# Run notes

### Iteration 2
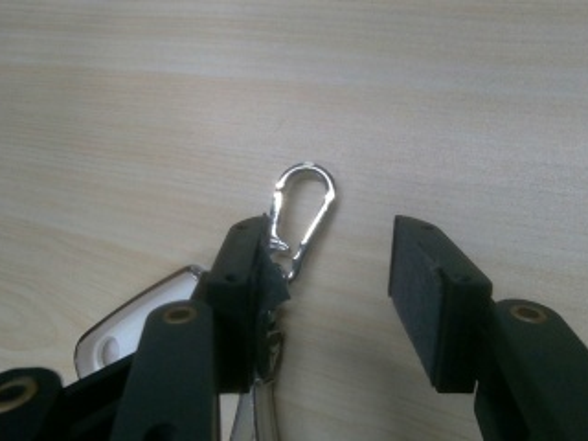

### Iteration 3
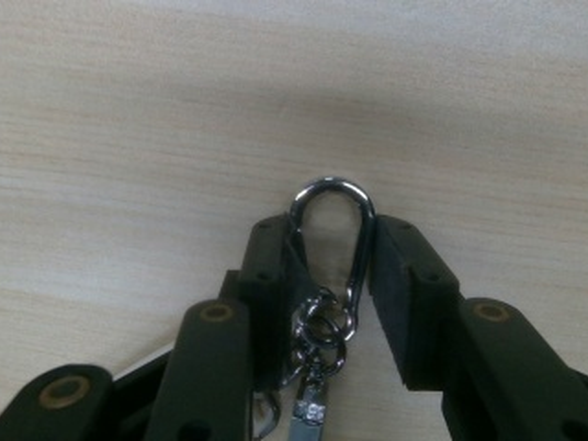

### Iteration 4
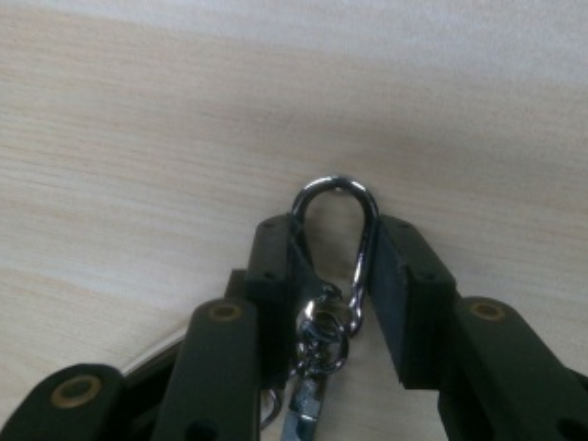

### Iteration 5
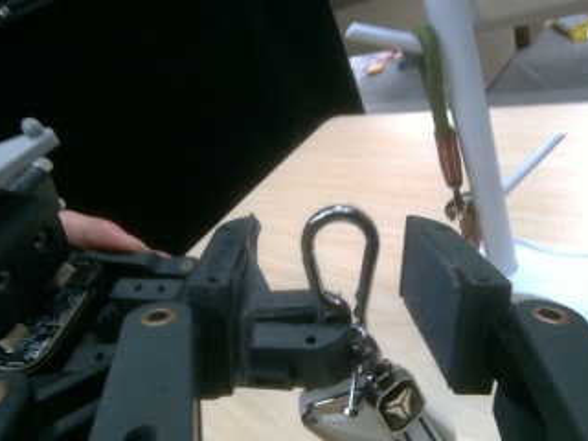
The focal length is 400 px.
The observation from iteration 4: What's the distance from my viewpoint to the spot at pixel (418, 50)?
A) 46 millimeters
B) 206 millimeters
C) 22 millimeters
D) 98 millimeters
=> D
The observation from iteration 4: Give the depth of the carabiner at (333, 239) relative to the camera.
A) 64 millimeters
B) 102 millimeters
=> B
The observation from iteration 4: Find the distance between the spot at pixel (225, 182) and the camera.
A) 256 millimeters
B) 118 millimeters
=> B
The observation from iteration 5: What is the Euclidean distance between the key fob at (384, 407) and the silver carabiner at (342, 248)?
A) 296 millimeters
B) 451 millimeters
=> A
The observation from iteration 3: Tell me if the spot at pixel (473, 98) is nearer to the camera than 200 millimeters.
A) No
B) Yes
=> B
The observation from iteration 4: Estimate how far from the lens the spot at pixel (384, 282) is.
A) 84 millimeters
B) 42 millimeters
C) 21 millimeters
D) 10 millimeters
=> A
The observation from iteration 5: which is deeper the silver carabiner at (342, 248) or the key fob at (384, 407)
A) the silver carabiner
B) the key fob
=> A
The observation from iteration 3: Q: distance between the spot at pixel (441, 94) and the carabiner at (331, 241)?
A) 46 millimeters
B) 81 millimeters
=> A
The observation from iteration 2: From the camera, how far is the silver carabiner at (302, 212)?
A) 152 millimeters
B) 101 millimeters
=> A
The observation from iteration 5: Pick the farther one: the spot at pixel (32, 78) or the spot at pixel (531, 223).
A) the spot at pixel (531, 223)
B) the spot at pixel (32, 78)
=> B
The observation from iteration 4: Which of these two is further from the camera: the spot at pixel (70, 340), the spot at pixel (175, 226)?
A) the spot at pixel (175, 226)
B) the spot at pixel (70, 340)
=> B
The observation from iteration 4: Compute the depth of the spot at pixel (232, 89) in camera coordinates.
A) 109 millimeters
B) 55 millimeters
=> A
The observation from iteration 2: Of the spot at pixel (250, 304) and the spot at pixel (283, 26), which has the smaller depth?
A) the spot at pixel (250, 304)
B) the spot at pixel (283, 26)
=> A
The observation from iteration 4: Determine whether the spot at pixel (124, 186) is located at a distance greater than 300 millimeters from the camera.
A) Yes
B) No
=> B
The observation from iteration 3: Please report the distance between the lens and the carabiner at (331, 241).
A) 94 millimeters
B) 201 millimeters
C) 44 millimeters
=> A
